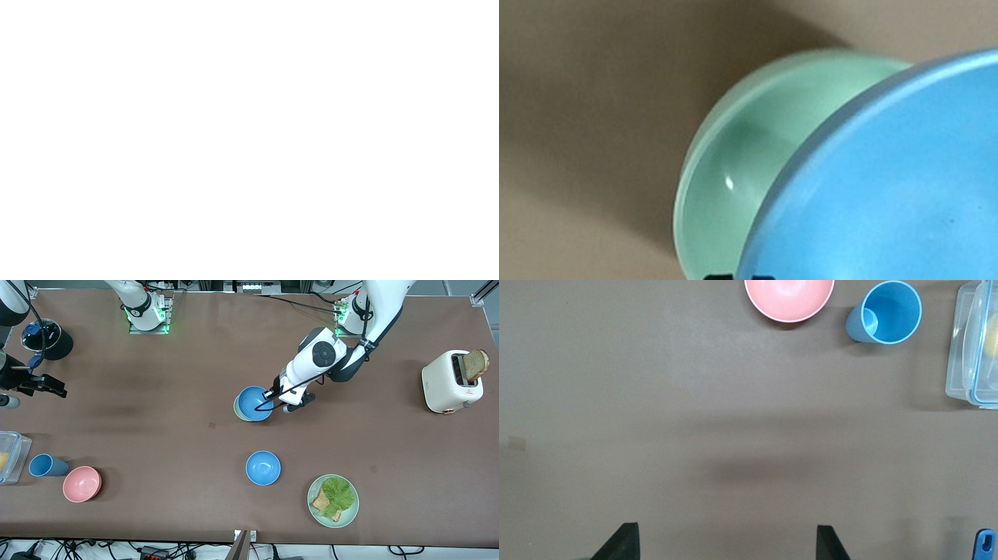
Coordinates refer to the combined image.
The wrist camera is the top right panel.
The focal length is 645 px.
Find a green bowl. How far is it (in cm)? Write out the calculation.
Location: (758, 146)
Opposite edges: (675, 247), (843, 48)
Size in pixels = sqrt((843 - 675)**2 + (247 - 48)**2) = 260 px
Real size ~ 10.9 cm
Distance from the camera = focal length * real size / size in pixels = 645 * 10.9 / 260 = 27.0 cm
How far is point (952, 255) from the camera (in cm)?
18.8
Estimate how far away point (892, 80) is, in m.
0.14
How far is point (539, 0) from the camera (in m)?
0.26
